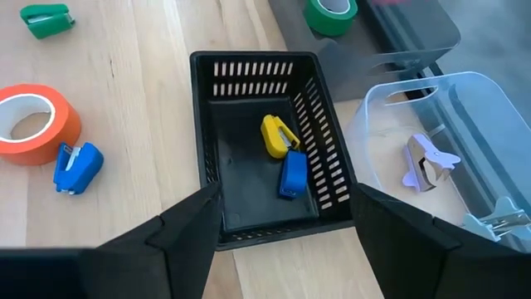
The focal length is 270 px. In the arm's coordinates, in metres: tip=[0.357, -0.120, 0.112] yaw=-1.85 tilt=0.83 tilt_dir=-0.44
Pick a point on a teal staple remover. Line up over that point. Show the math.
Teal staple remover: at (46, 17)
Spot straight below the gripper: (257, 231)
Offset right in the picture: about -0.202 m
Offset up in the picture: about 0.186 m
Picture right, in the arm's axes = (cos(yaw), sin(yaw)) = (cos(-1.85), sin(-1.85)) = (-0.276, -0.961)
Picture up, in the arm's axes = (-sin(yaw), cos(yaw)) = (0.961, -0.276)
Move = offset right * picture right + offset up * picture up = -0.202 * (-0.276, -0.961) + 0.186 * (0.961, -0.276) = (0.234, 0.143) m
New position = tip + move = (0.357, -0.120) + (0.234, 0.143) = (0.591, 0.023) m
Length of the move = sqrt(0.234^2 + 0.143^2) = 0.274 m
Lined up before moving (within 0.02 m)? 0.274 >= 0.02, so no
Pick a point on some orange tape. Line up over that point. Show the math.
Orange tape: at (26, 99)
Spot straight below the gripper: (257, 231)
Offset right in the picture: about -0.185 m
Offset up in the picture: about 0.095 m
Picture right, in the arm's axes = (cos(yaw), sin(yaw)) = (cos(-1.85), sin(-1.85)) = (-0.276, -0.961)
Picture up, in the arm's axes = (-sin(yaw), cos(yaw)) = (0.961, -0.276)
Move = offset right * picture right + offset up * picture up = -0.185 * (-0.276, -0.961) + 0.095 * (0.961, -0.276) = (0.142, 0.152) m
New position = tip + move = (0.357, -0.120) + (0.142, 0.152) = (0.499, 0.032) m
Length of the move = sqrt(0.142^2 + 0.152^2) = 0.208 m
Lined up before moving (within 0.02 m)? 0.208 >= 0.02, so no
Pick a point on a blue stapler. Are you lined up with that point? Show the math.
Blue stapler: at (80, 160)
Spot straight below the gripper: (257, 231)
Offset right in the picture: about -0.136 m
Offset up in the picture: about 0.049 m
Picture right, in the arm's axes = (cos(yaw), sin(yaw)) = (cos(-1.85), sin(-1.85)) = (-0.276, -0.961)
Picture up, in the arm's axes = (-sin(yaw), cos(yaw)) = (0.961, -0.276)
Move = offset right * picture right + offset up * picture up = -0.136 * (-0.276, -0.961) + 0.049 * (0.961, -0.276) = (0.085, 0.117) m
New position = tip + move = (0.357, -0.120) + (0.085, 0.117) = (0.442, -0.003) m
Length of the move = sqrt(0.085^2 + 0.117^2) = 0.145 m
Lined up (within 0.02 m)? 0.145 >= 0.02, so no
